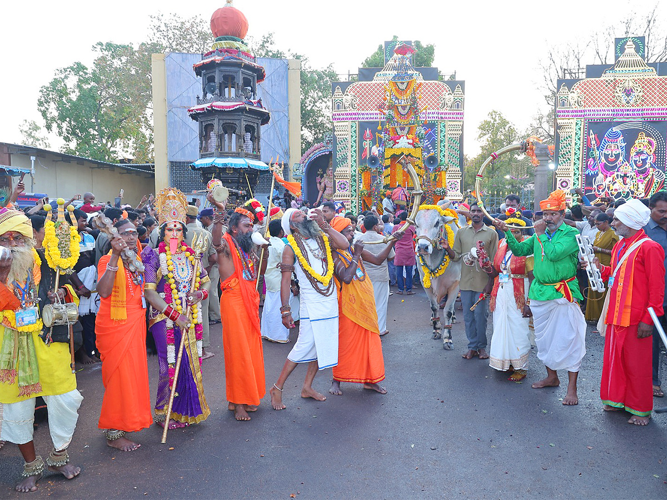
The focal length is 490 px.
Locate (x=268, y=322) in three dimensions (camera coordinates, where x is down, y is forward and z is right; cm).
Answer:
(107, 727, -95)

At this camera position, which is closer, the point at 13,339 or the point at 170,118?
the point at 13,339

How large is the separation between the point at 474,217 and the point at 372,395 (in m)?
2.69

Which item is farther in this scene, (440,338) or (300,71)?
(300,71)

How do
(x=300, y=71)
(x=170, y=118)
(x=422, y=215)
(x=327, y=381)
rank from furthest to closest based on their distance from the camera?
(x=300, y=71)
(x=170, y=118)
(x=422, y=215)
(x=327, y=381)

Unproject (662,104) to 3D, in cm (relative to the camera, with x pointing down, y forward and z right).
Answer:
(-591, 2005, 1339)

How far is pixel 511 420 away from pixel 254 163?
1676cm

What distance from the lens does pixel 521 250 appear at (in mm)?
5219

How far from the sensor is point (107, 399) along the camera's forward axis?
154 inches

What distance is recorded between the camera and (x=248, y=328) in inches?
179

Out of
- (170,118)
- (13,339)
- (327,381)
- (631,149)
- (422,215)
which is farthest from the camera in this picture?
(170,118)

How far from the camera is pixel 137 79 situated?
29453mm

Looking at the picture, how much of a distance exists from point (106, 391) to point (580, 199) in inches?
756

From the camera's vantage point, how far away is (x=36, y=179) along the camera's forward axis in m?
19.1

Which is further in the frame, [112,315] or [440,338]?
[440,338]

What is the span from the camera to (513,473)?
3.52 m

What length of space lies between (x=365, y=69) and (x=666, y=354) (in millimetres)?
20299

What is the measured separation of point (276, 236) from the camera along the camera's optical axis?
22.9 feet

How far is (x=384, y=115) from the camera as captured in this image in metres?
21.9

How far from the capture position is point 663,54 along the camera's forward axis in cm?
2622

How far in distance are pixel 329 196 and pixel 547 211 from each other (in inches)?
735

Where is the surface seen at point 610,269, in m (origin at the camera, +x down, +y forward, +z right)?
(0.19, 4.86, 2.72)

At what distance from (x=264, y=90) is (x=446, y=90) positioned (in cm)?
915
